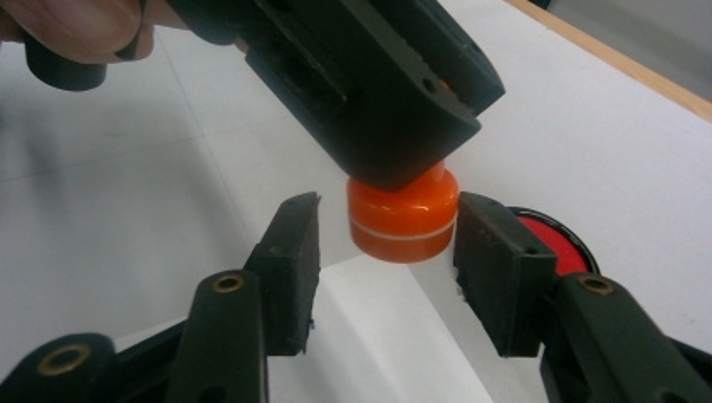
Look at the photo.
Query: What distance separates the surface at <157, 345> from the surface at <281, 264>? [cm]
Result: 2.5
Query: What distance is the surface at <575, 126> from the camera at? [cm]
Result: 28.2
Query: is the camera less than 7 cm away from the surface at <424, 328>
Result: No.
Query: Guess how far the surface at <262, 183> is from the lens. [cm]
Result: 20.6
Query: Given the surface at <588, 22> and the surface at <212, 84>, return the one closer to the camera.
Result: surface at <212, 84>
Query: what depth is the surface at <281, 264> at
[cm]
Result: 7.2
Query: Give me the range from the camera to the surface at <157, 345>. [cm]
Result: 6.2
